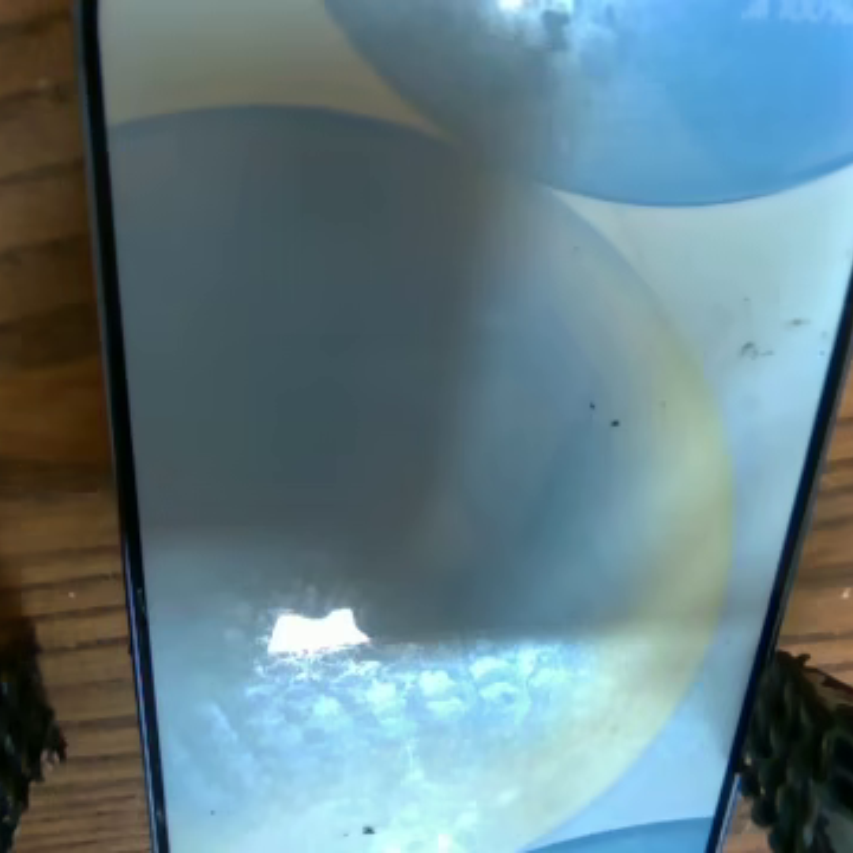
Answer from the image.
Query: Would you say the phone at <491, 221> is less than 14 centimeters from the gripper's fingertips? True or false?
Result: true
